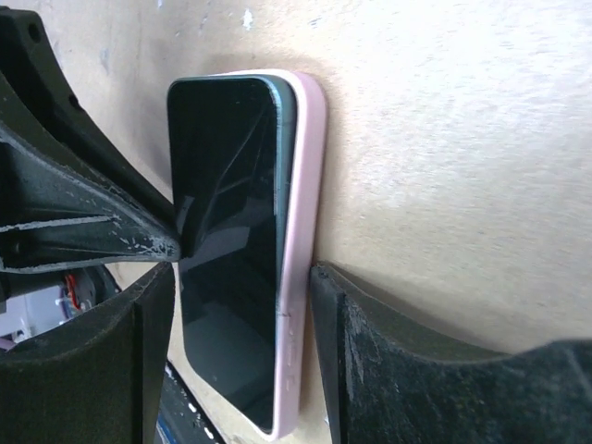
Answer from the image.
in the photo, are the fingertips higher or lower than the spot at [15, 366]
higher
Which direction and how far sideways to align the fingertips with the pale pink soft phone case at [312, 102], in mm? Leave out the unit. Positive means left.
-23
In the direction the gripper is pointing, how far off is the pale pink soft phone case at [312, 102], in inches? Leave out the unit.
1.2
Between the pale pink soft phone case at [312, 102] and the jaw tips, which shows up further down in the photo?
the jaw tips
